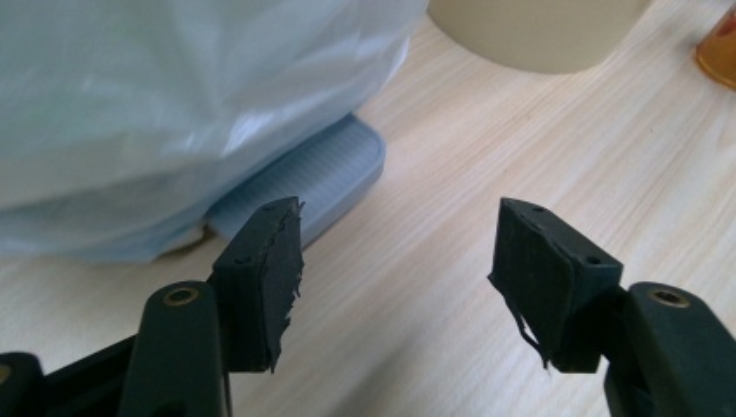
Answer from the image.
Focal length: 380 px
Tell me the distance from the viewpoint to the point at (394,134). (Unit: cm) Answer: 19.0 centimetres.
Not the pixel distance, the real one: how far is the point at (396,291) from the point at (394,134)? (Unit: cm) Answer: 8.2 centimetres.
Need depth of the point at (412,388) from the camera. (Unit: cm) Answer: 12.9 centimetres.
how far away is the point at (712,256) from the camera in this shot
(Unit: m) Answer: 0.172 metres.
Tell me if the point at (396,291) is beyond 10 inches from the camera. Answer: No.
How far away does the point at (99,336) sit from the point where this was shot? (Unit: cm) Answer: 12.7 centimetres.
